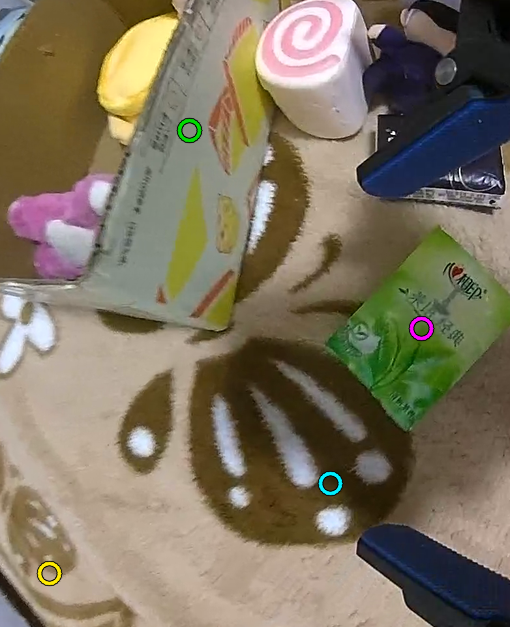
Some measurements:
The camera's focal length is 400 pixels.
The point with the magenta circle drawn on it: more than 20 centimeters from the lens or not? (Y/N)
N

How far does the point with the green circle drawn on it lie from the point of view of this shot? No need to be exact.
15 centimeters

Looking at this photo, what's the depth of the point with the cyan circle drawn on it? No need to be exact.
18 centimeters

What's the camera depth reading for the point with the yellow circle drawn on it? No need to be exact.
26 centimeters

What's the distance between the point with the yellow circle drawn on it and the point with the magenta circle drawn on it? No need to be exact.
34 centimeters

